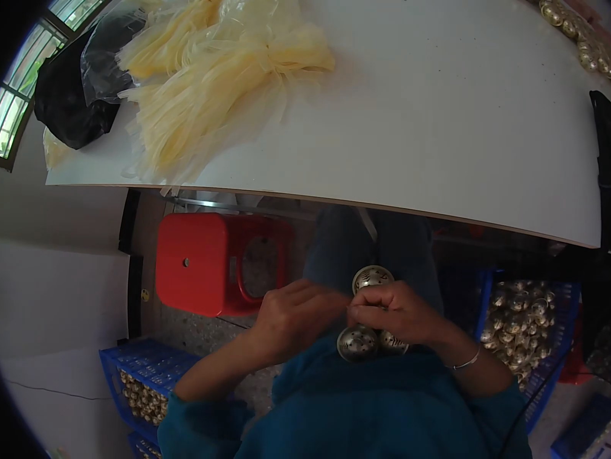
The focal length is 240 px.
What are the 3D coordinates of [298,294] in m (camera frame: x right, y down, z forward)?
(-0.007, 0.061, 0.215)

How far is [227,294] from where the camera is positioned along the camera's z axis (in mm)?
560

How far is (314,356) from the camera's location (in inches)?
12.90

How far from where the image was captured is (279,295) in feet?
0.71

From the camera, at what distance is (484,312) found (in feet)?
1.40

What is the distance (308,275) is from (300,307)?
0.19 m

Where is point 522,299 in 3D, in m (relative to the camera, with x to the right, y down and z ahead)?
(0.562, 0.186, 0.396)

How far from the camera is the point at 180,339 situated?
1.07 meters

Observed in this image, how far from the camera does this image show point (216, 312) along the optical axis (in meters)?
0.56

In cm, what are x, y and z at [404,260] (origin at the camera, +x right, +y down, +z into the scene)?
(16.1, 5.1, 35.7)

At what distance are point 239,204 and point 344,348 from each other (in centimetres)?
86.4

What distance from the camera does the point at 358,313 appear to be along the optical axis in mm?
209

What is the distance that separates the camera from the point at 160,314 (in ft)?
3.64

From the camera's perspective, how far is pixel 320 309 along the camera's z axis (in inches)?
7.78
